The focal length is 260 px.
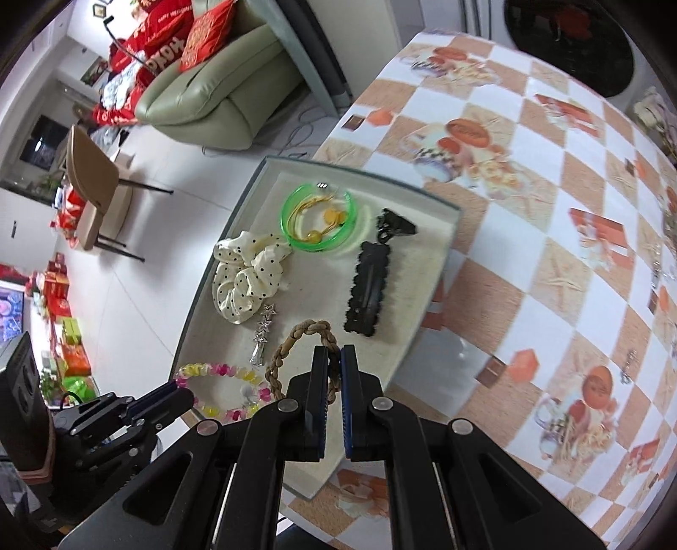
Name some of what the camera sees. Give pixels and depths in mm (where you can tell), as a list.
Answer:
- braided bracelet (295, 346)
- green bangle (320, 220)
- small black clip (391, 226): 213 mm
- tray (440, 236): 220 mm
- dotted cream scrunchie (248, 275): 227 mm
- black hair clip (368, 291): 225 mm

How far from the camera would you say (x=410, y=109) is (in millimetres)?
250

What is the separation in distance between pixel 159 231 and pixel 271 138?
858 mm

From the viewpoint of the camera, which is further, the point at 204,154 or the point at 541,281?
the point at 204,154

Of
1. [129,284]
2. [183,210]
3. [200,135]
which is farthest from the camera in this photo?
[129,284]

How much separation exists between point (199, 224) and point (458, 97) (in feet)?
4.043

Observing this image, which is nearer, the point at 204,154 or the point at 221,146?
the point at 221,146

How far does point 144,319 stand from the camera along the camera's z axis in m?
1.221

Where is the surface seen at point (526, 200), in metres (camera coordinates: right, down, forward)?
(0.194, -0.088, 0.195)

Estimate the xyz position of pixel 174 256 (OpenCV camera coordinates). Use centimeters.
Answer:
(-82.7, -17.3, 119.0)

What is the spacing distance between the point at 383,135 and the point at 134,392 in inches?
71.37

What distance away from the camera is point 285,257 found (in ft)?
0.866

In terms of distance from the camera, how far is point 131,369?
1.223 meters

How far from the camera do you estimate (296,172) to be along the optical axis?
0.892 feet

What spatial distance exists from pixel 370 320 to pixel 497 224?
0.502 ft

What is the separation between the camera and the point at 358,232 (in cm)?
24.4

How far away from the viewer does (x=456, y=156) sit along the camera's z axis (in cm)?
22.6

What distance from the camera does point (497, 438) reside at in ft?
0.568
